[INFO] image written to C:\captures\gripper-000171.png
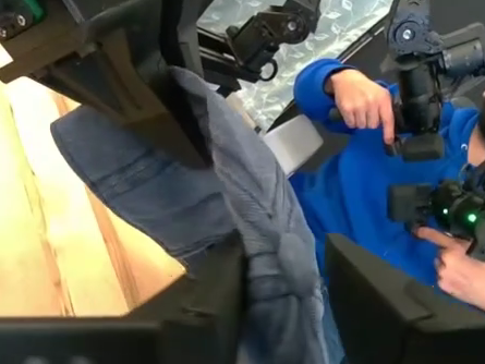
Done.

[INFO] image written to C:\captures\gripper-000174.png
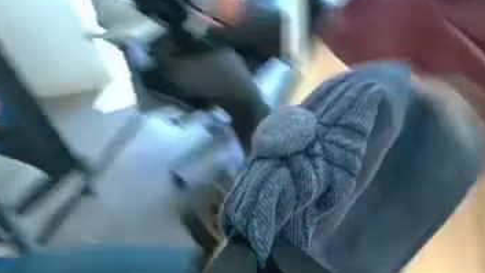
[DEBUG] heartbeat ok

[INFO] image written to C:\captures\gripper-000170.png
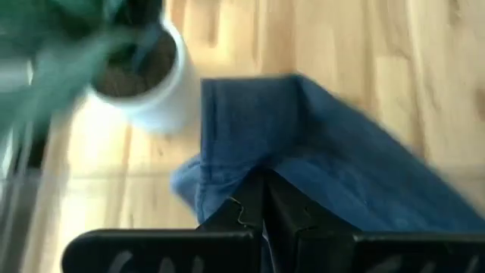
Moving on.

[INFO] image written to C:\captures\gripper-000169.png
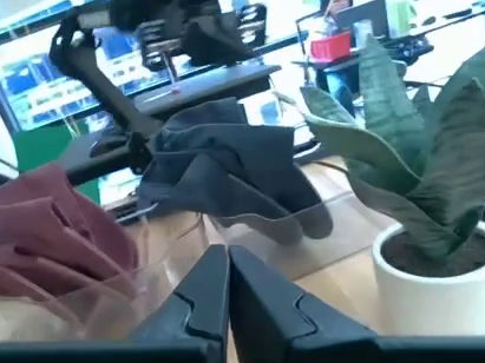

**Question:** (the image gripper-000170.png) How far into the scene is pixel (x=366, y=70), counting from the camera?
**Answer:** 27.1 centimeters

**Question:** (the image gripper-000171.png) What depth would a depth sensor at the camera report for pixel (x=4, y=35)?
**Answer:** 10.5 centimeters

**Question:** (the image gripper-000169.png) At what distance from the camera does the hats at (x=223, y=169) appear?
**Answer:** 41.1 centimeters

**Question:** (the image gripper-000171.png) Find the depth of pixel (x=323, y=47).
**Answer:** 212.6 centimeters

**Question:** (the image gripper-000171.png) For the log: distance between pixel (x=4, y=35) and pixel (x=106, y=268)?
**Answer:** 19.6 centimeters

